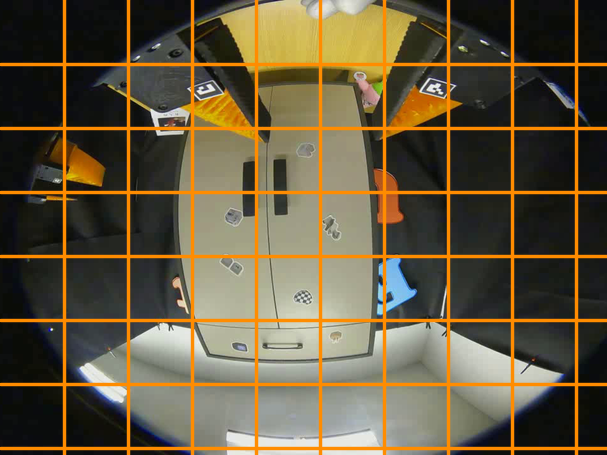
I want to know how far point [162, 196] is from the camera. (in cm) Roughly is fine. about 83 centimeters
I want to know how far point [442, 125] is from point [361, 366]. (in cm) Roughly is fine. about 194 centimeters
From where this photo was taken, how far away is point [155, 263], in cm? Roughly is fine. about 87 centimeters
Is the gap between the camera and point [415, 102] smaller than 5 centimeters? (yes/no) no
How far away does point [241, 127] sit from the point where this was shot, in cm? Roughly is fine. about 12 centimeters
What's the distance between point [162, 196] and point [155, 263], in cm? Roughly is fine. about 41 centimeters
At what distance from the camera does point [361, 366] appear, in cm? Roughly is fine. about 123 centimeters
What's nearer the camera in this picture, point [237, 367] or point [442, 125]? point [442, 125]
